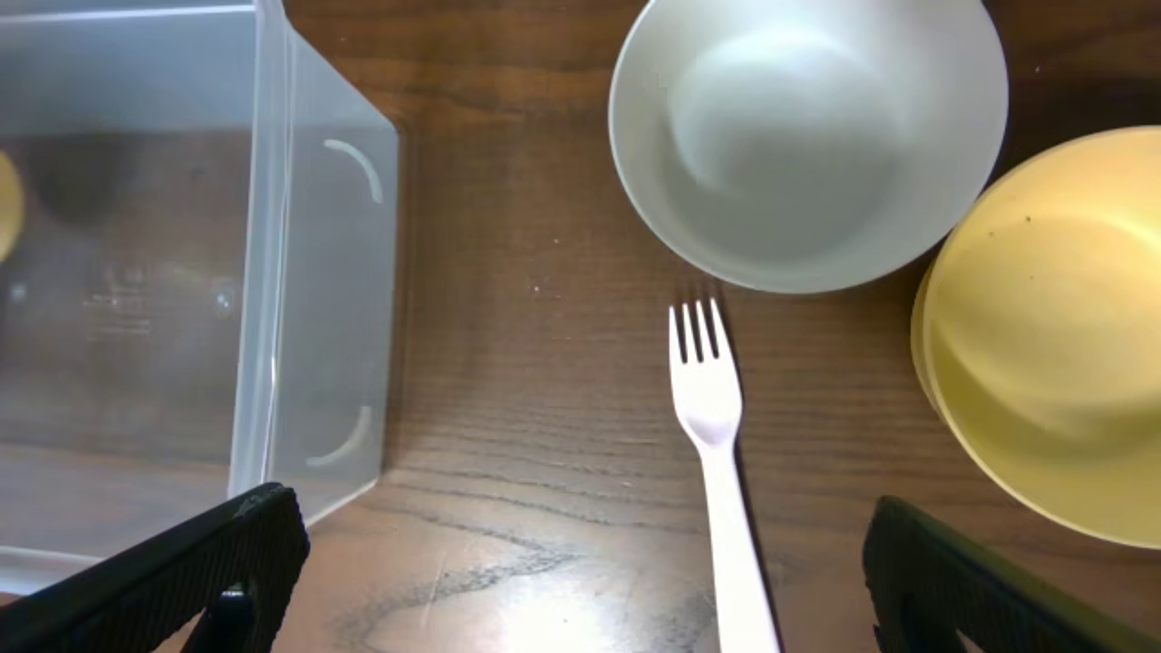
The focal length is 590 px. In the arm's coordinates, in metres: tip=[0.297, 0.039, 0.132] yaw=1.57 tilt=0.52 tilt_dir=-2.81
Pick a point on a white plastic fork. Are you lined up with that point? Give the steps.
White plastic fork: pixel (708, 390)
Where the gripper would land: (642, 433)
Error right in the image ≈ 0.025 m
Error up in the image ≈ 0.018 m
Image right, in the arm's axes = (cos(yaw), sin(yaw)) = (cos(1.57), sin(1.57)) = (0.001, 1.000)
Image up, in the arm's axes = (-sin(yaw), cos(yaw)) = (-1.000, 0.001)
Move = error right × image right + error up × image up = 0.025 × (0.001, 1.000) + 0.018 × (-1.000, 0.001) = (-0.018, 0.025) m
New position = tip + move = (0.297, 0.039) + (-0.018, 0.025) = (0.279, 0.064) m
Distance to move = √((-0.018)² + 0.025²) = 0.031 m
Lined up (within 0.02 m)? 0.031 ≥ 0.02, so no
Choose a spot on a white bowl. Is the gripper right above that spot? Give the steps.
White bowl: pixel (808, 115)
Where the gripper would land: (642, 433)
Error right in the image ≈ 0.064 m
Error up in the image ≈ 0.125 m
Image right, in the arm's axes = (cos(yaw), sin(yaw)) = (cos(1.57), sin(1.57)) = (0.001, 1.000)
Image up, in the arm's axes = (-sin(yaw), cos(yaw)) = (-1.000, 0.001)
Move = error right × image right + error up × image up = 0.064 × (0.001, 1.000) + 0.125 × (-1.000, 0.001) = (-0.125, 0.064) m
New position = tip + move = (0.297, 0.039) + (-0.125, 0.064) = (0.172, 0.103) m
Distance to move = √((-0.125)² + 0.064²) = 0.140 m
Lined up (within 0.02 m)? 0.140 ≥ 0.02, so no
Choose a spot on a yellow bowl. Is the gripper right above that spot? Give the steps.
Yellow bowl: pixel (1038, 307)
Where the gripper would land: (642, 433)
Error right in the image ≈ 0.142 m
Error up in the image ≈ 0.050 m
Image right, in the arm's axes = (cos(yaw), sin(yaw)) = (cos(1.57), sin(1.57)) = (0.001, 1.000)
Image up, in the arm's axes = (-sin(yaw), cos(yaw)) = (-1.000, 0.001)
Move = error right × image right + error up × image up = 0.142 × (0.001, 1.000) + 0.050 × (-1.000, 0.001) = (-0.050, 0.142) m
New position = tip + move = (0.297, 0.039) + (-0.050, 0.142) = (0.247, 0.181) m
Distance to move = √((-0.050)² + 0.142²) = 0.151 m
Lined up (within 0.02 m)? 0.151 ≥ 0.02, so no
